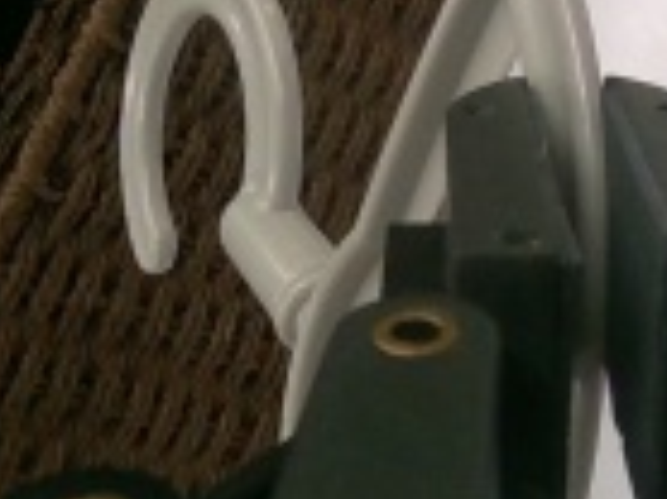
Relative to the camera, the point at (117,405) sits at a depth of 34 cm.
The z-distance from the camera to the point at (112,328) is 33 cm.
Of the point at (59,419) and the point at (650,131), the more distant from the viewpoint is the point at (59,419).
